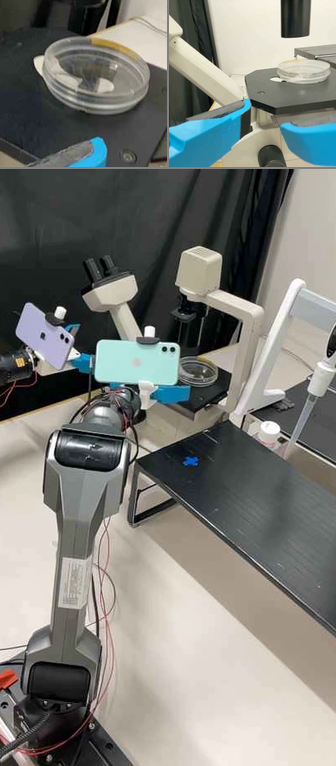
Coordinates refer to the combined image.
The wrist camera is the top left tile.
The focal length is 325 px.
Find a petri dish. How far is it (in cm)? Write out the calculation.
Position in the image: (97, 101)
Endpoints: (42, 65), (148, 86)
Apparent size = √((148 - 42)² + (86 - 65)²) = 108 px
Physical size ≈ 9.1 cm
Distance from the camera = focal length × physical size / apparent size = 325 × 9.1 / 108 = 27.4 cm
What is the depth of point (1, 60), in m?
0.304
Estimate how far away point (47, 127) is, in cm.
24.0
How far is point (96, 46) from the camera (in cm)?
31.8
